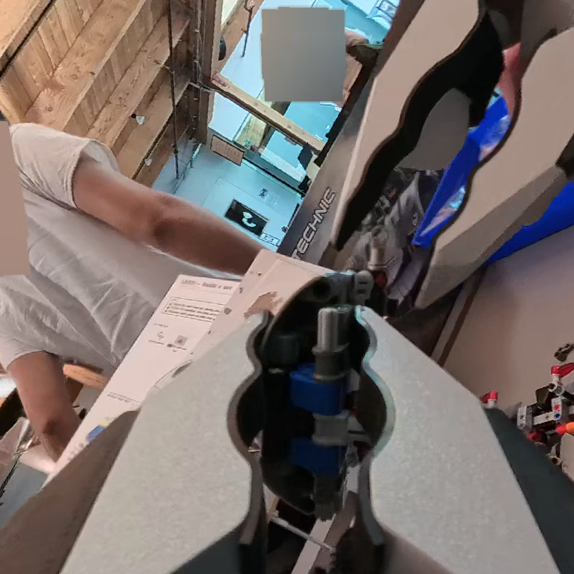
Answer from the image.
[request] Give me the depth of the spot at pixel (176, 505).
[reply] Roughly 7.0 cm from the viewpoint.
[request] The spot at pixel (299, 407) nearer to the lens than the spot at pixel (228, 479)? Reply YES or NO.
[reply] NO
[request] Tell me: the spot at pixel (378, 239) or the spot at pixel (457, 547), which is nearer the camera?
[reply] The spot at pixel (457, 547) is closer to the camera.
[request] is the spot at pixel (466, 282) further away than 200 cm from cam
Reply YES or NO.
[reply] NO
[request] Give the 3D distance separating the spot at pixel (378, 239) and the spot at pixel (466, 282).
[reply] About 14.6 cm.
